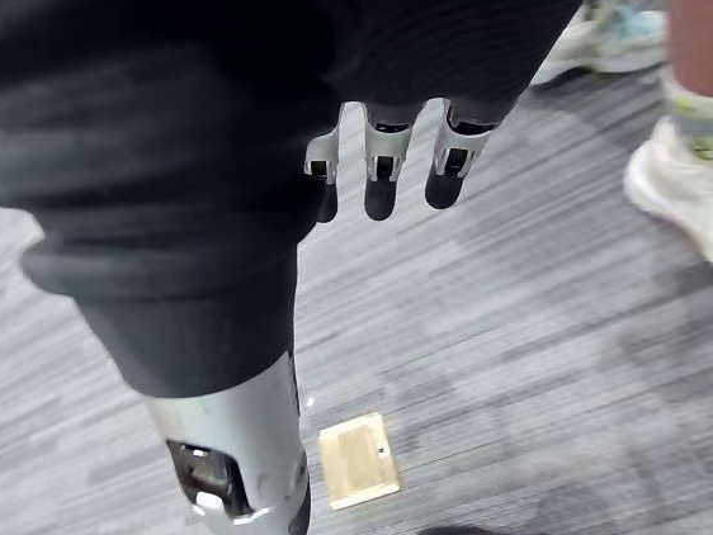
(1) How far is the spot at (263, 353) from me, looking through this camera?
Solution: 6.1 cm
(2) Can you tell how far the spot at (536, 102) is from the camera?
Solution: 71.2 cm
(3) I need to know which of the spot at (273, 476) and the spot at (341, 369) is farther from the camera.
Solution: The spot at (341, 369)
(4) The spot at (665, 128) is how far from the camera?
Solution: 51.2 cm
